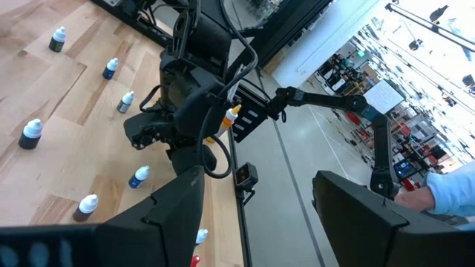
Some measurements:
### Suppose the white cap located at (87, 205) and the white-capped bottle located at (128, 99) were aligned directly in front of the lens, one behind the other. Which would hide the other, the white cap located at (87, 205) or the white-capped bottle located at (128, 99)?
The white cap

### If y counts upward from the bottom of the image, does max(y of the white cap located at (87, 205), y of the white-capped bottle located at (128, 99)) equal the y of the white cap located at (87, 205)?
No

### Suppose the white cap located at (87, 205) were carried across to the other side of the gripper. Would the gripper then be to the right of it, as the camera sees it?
No

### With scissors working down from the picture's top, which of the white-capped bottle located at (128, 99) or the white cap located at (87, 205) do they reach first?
The white-capped bottle

